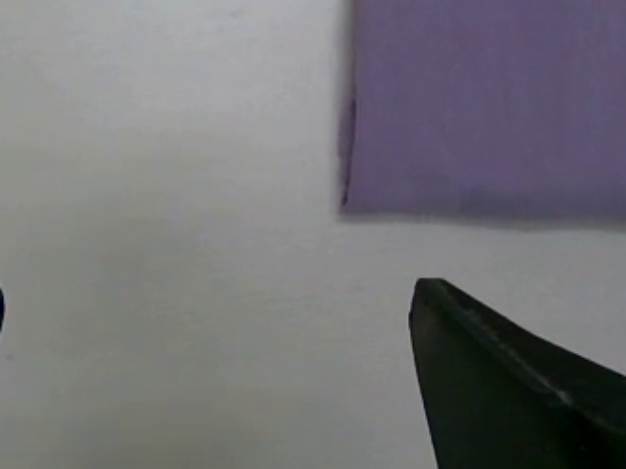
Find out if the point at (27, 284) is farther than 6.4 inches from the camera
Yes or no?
Yes.
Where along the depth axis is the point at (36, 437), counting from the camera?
The depth is 15.6 inches.
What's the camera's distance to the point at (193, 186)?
I'd estimate 15.6 inches.
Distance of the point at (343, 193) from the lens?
It's 16.2 inches away.
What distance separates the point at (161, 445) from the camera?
The point at (161, 445) sits about 16.1 inches away.
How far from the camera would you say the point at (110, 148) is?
It's about 15.3 inches away.
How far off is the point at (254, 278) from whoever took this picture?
It's about 16.0 inches away.
